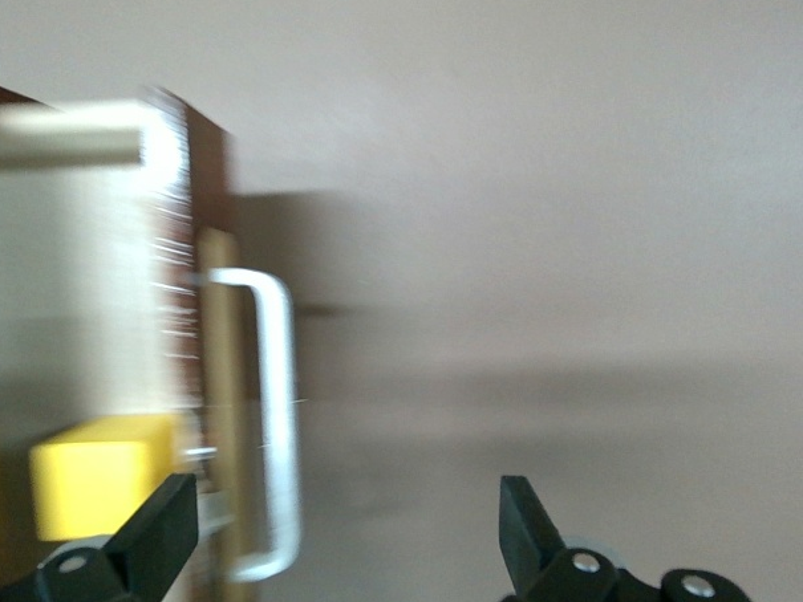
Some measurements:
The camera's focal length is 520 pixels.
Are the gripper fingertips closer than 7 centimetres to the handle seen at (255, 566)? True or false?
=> false
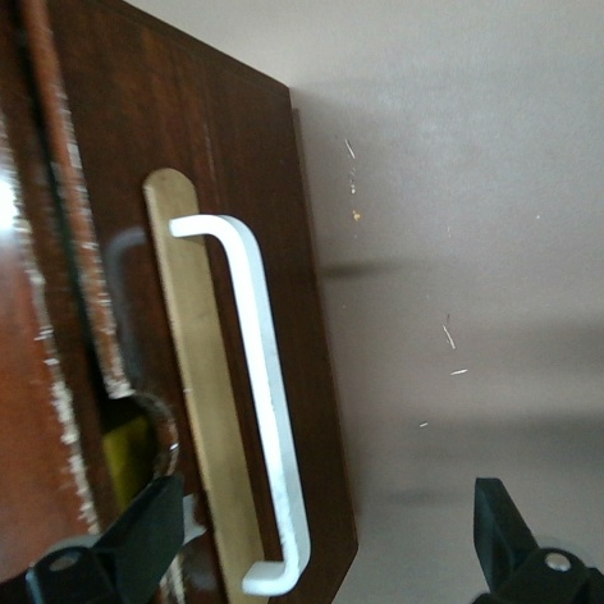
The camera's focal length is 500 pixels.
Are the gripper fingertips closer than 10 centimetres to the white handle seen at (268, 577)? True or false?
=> true
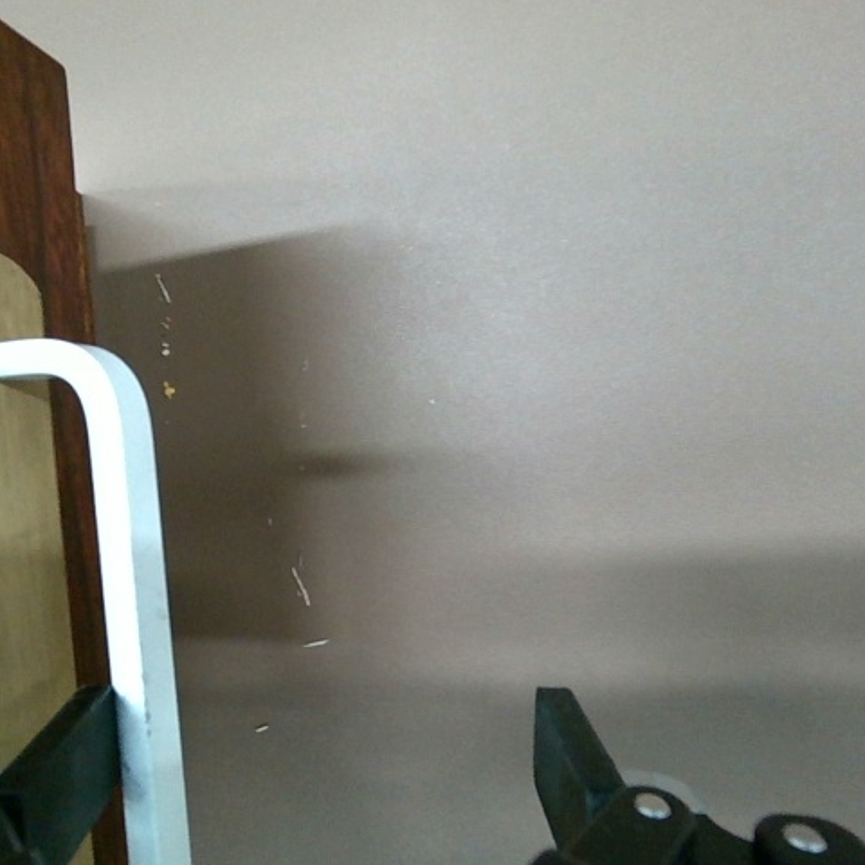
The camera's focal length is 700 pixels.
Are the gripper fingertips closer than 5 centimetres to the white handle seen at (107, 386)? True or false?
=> false
